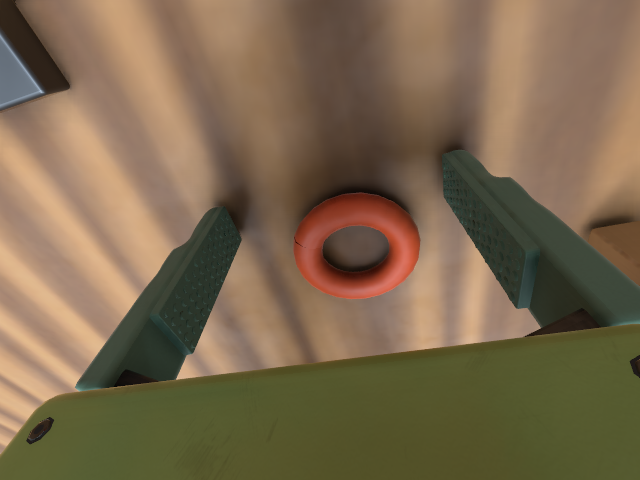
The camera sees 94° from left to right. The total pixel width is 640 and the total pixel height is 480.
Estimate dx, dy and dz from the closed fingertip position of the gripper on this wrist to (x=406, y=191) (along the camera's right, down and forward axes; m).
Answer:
(0.037, -0.005, 0.000)

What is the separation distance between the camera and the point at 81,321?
0.215 metres

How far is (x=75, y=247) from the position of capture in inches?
6.85

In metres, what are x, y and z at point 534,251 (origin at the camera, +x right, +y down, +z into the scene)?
(0.053, 0.003, 0.073)

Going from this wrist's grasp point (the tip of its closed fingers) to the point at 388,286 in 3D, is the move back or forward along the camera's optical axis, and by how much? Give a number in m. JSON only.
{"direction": "forward", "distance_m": 0.018}

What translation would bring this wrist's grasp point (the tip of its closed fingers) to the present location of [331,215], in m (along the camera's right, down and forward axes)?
(0.000, 0.007, -0.006)

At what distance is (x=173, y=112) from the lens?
0.127 metres

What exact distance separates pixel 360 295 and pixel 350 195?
0.061 metres

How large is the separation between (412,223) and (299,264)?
6.2 cm

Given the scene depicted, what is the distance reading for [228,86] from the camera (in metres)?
0.120

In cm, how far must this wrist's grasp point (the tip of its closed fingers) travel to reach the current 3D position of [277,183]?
2.8

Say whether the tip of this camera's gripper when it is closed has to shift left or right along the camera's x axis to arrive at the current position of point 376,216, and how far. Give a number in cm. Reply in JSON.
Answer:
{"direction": "right", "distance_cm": 2.1}

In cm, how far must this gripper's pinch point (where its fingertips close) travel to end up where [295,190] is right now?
1.9

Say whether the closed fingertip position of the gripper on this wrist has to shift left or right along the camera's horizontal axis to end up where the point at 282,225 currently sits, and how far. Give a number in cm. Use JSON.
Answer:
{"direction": "left", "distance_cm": 2.6}

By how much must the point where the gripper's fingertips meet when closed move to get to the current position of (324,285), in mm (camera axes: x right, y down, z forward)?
(-3, 44, 20)

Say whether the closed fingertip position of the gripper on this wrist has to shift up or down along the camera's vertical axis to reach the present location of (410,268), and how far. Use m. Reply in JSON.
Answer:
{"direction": "down", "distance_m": 0.034}

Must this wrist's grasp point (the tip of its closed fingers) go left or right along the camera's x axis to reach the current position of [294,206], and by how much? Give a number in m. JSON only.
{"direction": "left", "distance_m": 0.019}

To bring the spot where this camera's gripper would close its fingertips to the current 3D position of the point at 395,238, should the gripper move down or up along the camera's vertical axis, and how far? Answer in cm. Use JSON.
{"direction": "down", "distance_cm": 1.8}

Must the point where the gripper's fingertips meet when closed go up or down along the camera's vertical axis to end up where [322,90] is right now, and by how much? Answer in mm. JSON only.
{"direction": "up", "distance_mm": 42}

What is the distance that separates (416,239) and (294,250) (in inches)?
2.45
